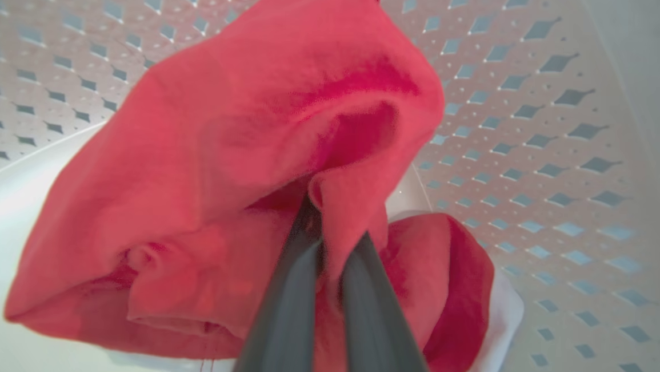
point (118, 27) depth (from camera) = 3.5 inches
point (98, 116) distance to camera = 4.9 inches
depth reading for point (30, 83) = 3.6 inches
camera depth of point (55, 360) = 5.1 inches
